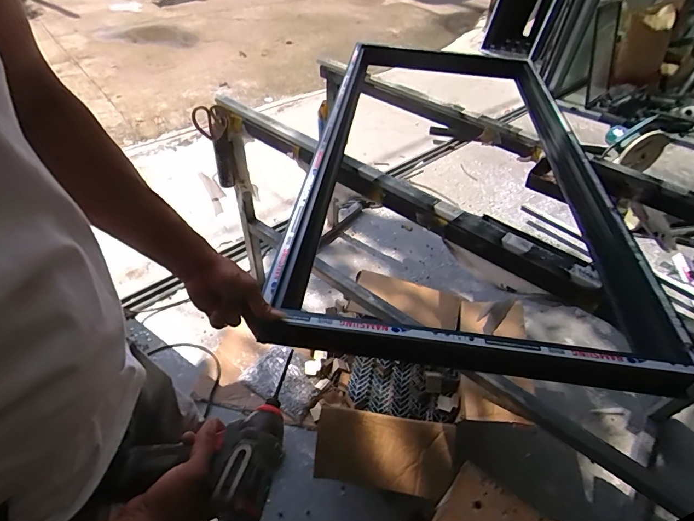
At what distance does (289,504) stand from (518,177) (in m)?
1.927

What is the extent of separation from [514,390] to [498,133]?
0.639 meters

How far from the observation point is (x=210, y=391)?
124.1 centimetres

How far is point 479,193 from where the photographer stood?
201.9 centimetres

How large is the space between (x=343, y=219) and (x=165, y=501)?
1534 mm

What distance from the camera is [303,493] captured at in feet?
3.435

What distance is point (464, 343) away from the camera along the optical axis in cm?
48.1

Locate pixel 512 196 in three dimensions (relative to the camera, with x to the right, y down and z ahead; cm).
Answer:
(88.1, -34.0, 206.1)

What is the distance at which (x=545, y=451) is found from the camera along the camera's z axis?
1090 mm

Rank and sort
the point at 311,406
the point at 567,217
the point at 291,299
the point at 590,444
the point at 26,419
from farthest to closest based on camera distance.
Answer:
the point at 567,217
the point at 311,406
the point at 590,444
the point at 291,299
the point at 26,419

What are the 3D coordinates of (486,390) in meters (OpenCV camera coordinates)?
(0.341, 0.317, 0.941)

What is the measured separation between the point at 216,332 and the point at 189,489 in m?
1.051

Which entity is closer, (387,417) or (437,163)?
(387,417)

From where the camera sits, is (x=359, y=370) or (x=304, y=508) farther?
(x=359, y=370)

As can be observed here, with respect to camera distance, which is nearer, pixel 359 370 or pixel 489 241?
pixel 489 241

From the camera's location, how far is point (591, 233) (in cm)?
66.6

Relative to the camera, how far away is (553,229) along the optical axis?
5.849ft

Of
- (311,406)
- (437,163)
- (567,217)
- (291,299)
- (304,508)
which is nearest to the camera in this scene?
(291,299)

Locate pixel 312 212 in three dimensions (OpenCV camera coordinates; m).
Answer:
(-0.062, -0.086, 0.695)

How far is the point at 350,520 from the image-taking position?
100.3cm

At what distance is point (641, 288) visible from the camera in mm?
544

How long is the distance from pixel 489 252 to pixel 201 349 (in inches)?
41.37

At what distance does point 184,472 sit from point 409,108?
1.077 m
